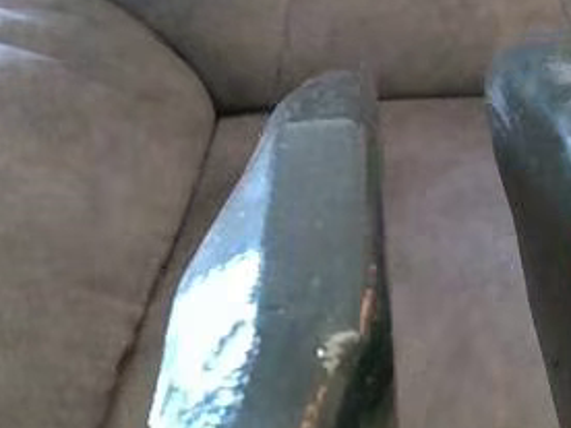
[request] In the actual world, the spot at pixel 445,34 is how far from the spot at pixel 309,102?
[reply] It's about 65.8 cm.
[request] How far apart, point to point, are the spot at pixel 118,145 and the spot at pixel 220,69?
[reply] That's roughly 16.4 cm.
[request] does the spot at pixel 131,375 sit closer to the lens than the spot at pixel 267,36 does
Return a boolean.
[reply] True
[request] Does the spot at pixel 118,145 lie farther from the camera than the spot at pixel 309,102? Return a boolean.
[reply] True
[request] Of the spot at pixel 32,234 and the spot at pixel 445,34, which is a longer way from the camera?
[reply] Farther: the spot at pixel 445,34
